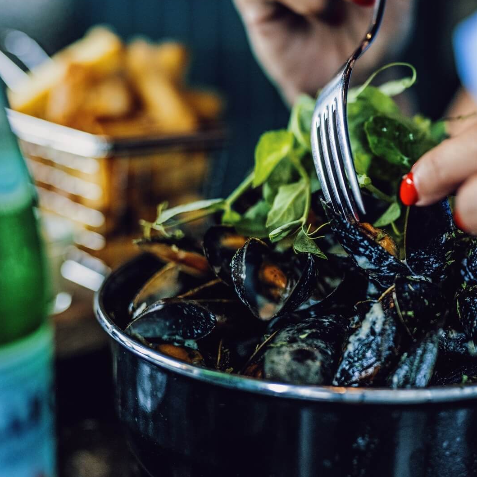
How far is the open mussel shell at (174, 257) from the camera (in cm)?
48.4
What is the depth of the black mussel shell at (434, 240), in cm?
42.1
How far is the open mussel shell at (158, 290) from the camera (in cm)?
46.1
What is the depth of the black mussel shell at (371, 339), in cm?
36.9
